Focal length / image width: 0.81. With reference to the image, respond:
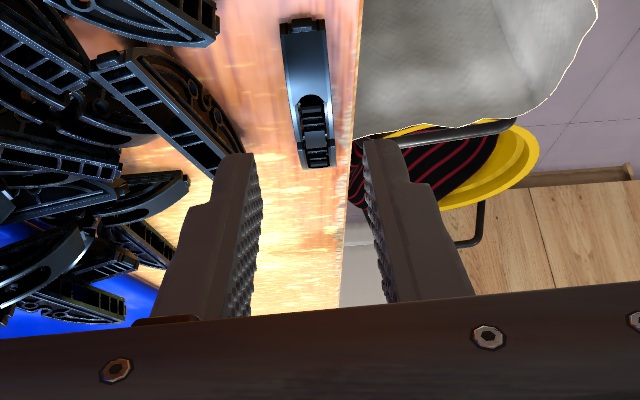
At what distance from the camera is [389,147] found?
0.494 ft

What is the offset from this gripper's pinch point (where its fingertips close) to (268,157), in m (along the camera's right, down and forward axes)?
(-0.024, -0.014, 0.103)

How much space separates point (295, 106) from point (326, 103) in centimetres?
1.2

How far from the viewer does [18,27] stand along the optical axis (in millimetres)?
150

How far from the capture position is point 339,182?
11.73 inches

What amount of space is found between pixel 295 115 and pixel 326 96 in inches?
0.57

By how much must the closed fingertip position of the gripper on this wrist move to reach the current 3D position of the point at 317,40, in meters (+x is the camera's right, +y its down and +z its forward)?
(0.002, -0.047, 0.019)

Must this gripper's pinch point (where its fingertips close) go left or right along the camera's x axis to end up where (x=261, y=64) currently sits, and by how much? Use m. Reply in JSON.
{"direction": "left", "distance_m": 0.020}

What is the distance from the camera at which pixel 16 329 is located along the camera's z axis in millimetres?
478

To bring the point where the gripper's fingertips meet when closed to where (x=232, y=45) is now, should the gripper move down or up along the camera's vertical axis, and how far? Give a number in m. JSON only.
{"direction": "up", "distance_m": 0.049}

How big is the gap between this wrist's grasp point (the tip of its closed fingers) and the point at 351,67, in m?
0.065

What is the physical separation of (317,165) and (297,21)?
0.073 meters

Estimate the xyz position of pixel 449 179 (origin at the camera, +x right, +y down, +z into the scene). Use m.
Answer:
(0.301, -0.048, 1.220)

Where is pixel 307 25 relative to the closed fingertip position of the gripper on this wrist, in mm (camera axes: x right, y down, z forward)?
(-2, -52, 16)

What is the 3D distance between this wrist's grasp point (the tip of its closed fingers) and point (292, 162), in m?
0.111

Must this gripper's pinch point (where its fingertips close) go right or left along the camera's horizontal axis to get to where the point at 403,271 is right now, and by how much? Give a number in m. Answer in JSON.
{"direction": "right", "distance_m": 0.019}

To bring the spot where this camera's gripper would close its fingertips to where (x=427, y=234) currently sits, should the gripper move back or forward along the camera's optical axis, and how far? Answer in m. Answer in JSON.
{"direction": "back", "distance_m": 0.051}

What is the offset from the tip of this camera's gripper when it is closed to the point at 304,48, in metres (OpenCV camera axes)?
(-0.003, -0.045, 0.020)

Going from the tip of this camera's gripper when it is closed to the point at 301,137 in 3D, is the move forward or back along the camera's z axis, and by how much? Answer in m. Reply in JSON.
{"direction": "forward", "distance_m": 0.047}

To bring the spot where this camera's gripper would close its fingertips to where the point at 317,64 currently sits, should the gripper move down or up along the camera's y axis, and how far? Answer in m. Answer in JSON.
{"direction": "up", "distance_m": 0.040}
